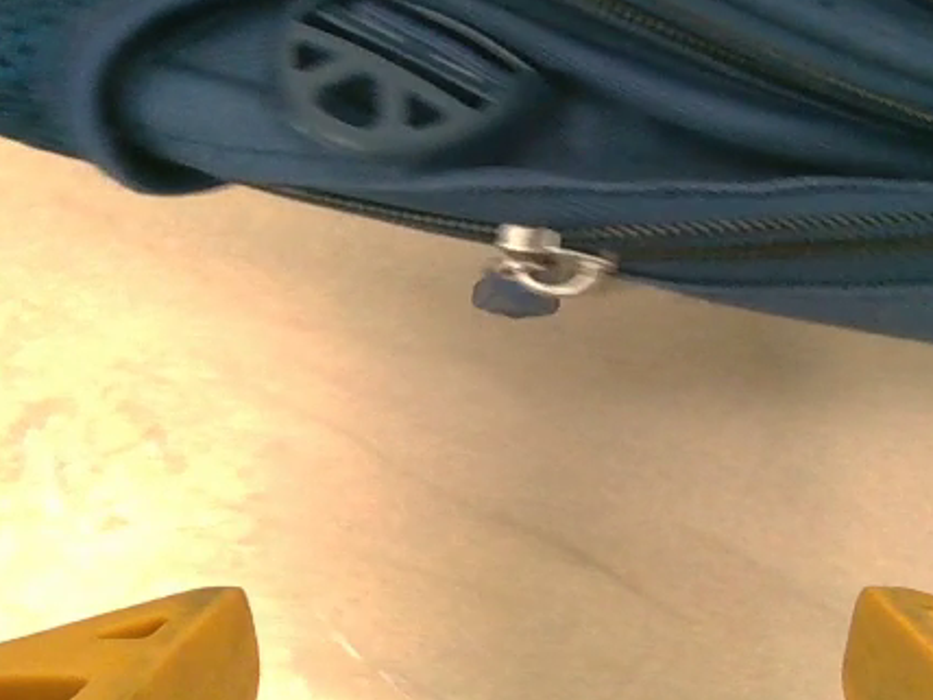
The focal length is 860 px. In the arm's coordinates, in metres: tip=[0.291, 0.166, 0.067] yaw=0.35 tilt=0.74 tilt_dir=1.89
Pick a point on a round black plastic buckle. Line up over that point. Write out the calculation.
Round black plastic buckle: pixel (389, 68)
Where the gripper would land: (545, 603)
Gap right in the picture ≈ -0.021 m
Gap up in the picture ≈ 0.067 m
Picture right, in the arm's axes = (cos(yaw), sin(yaw)) = (cos(0.35), sin(0.35)) = (0.939, 0.343)
Picture up, in the arm's axes = (-sin(yaw), cos(yaw)) = (-0.343, 0.939)
Move = gap right × picture right + gap up × picture up = -0.021 × (0.939, 0.343) + 0.067 × (-0.343, 0.939) = (-0.043, 0.056) m
New position = tip + move = (0.291, 0.166) + (-0.043, 0.056) = (0.248, 0.222) m
Length of the move = √((-0.043)² + 0.056²) = 0.071 m
Lined up before the move (within 0.02 m)? 0.071 ≥ 0.02, so no
